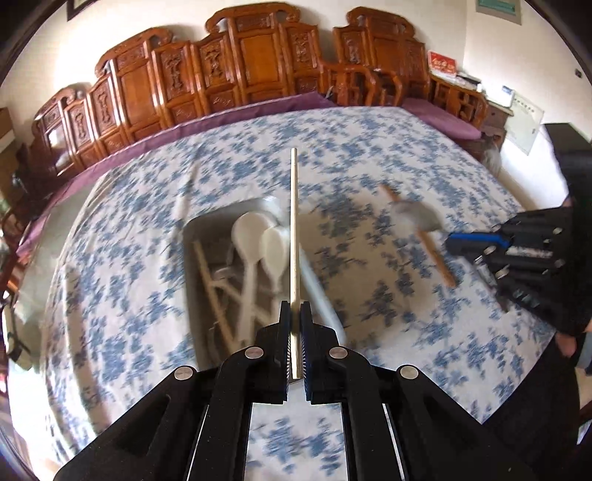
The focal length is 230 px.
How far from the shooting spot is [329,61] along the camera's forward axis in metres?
0.918

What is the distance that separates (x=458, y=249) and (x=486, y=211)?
28.5 centimetres

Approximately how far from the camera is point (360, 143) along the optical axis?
451 millimetres

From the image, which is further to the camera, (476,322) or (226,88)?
(226,88)

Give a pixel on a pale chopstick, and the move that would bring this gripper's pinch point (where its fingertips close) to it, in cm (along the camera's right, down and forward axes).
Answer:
(293, 221), offset (-0.1, -5.6, 2.9)

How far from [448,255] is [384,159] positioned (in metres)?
0.243

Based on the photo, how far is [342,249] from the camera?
28.0cm

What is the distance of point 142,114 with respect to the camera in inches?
34.31

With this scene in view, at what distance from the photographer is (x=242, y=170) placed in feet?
1.325

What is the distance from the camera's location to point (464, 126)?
0.813m

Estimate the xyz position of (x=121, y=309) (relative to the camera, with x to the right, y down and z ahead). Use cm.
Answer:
(-24.0, 8.0, 24.0)

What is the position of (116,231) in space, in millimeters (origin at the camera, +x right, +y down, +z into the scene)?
(-343, -39, 335)

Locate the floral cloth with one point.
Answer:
(407, 147)

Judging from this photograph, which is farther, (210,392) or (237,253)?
(237,253)

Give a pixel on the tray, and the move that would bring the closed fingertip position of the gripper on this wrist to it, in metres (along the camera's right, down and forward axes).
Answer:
(192,236), offset (-0.124, -0.053, 0.125)

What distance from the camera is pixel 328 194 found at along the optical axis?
34.5 centimetres

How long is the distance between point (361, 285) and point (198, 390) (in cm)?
21.8

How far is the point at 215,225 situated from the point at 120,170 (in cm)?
50.5

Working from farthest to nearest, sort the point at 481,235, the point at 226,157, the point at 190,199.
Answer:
the point at 226,157
the point at 190,199
the point at 481,235

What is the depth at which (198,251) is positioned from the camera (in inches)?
10.02
